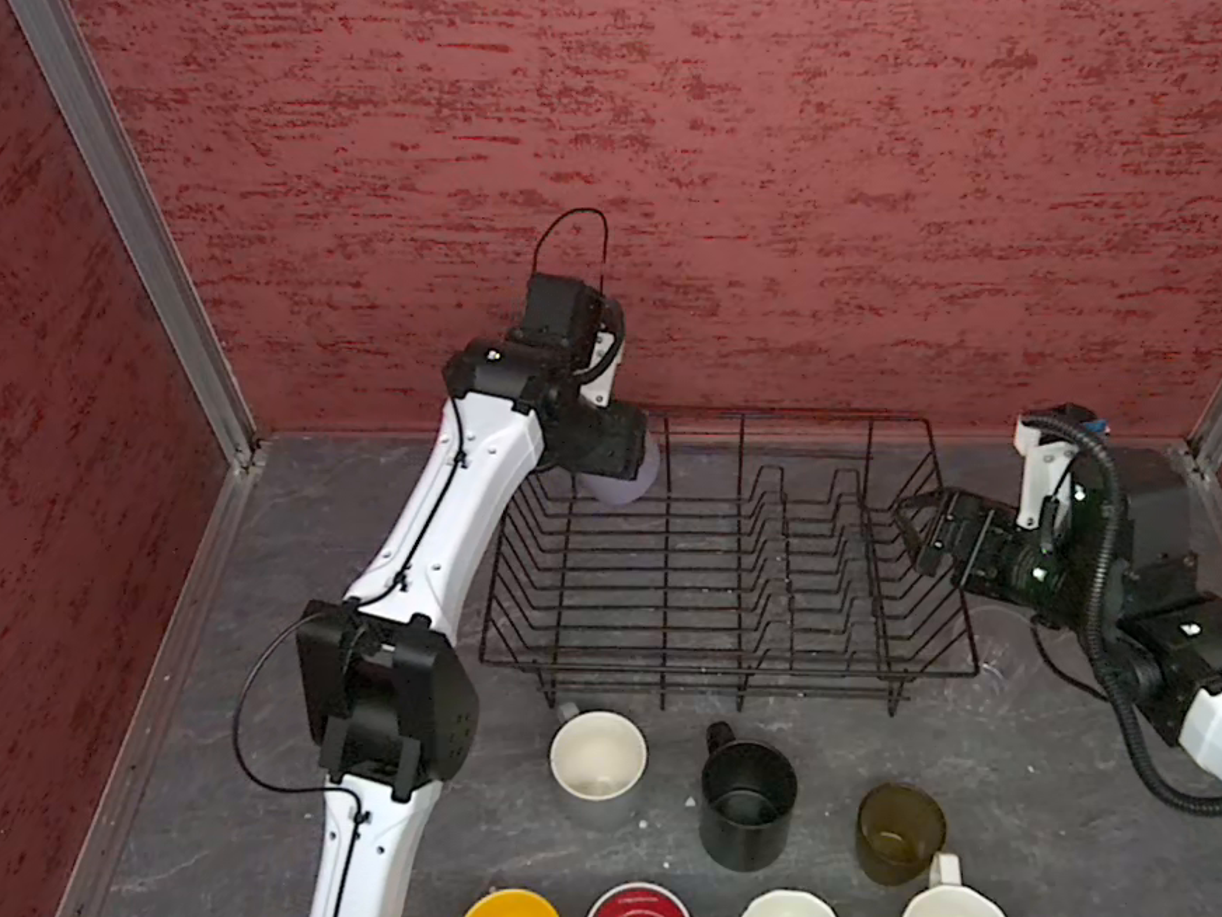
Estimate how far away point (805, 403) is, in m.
1.23
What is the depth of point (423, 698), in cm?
61.2
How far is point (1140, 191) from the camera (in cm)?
101.7
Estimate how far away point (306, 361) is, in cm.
118.4
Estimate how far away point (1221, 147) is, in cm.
98.3
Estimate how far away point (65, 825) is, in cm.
92.8
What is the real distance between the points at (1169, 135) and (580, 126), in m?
0.56
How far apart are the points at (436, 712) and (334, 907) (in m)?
0.15
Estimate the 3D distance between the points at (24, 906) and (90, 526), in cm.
34.2
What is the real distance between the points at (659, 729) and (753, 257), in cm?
49.5
